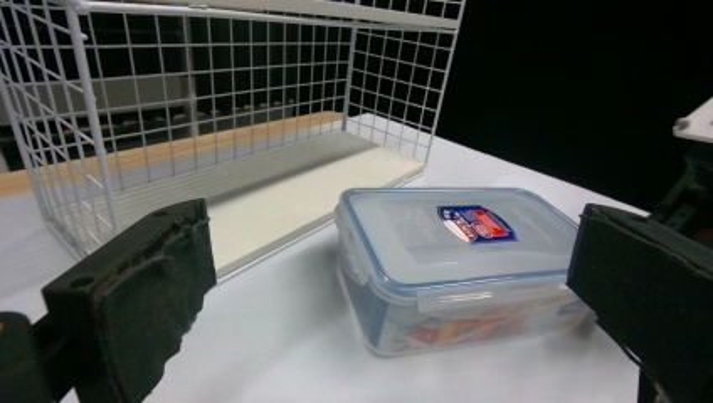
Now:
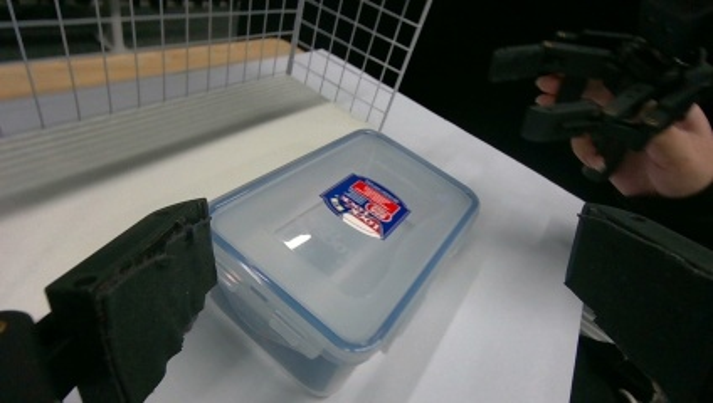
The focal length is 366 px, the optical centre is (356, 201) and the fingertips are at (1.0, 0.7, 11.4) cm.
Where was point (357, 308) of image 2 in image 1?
[414, 267]
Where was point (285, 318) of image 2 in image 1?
[358, 253]
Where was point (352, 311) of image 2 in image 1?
[408, 267]
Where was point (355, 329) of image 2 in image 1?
[402, 275]
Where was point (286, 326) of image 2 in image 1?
[357, 259]
